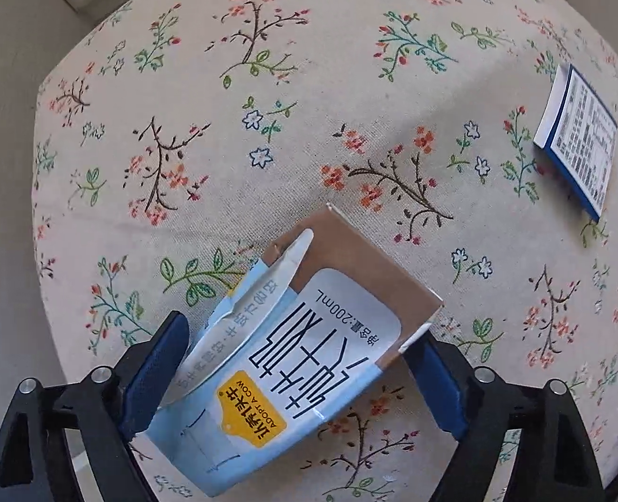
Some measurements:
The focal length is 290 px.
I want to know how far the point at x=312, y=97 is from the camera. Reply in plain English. The distance between the lens and the point at x=312, y=97 is 0.116 meters.
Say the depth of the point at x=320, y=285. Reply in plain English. The z-distance from the camera to the point at x=320, y=285 is 0.091 meters.
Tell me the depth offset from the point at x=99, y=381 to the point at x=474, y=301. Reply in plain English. The depth gap between the point at x=99, y=381 and the farther point at x=474, y=301 is 0.053 meters.
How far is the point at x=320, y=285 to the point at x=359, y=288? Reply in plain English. The distance of the point at x=320, y=285 from the point at x=359, y=288 is about 0.012 meters.
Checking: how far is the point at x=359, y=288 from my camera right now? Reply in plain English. The estimated depth of the point at x=359, y=288 from the camera is 0.088 meters.
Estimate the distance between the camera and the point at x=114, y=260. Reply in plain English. Relative to the camera, the point at x=114, y=260 sits at a depth of 0.121 meters.
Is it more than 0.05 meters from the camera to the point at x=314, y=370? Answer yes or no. yes
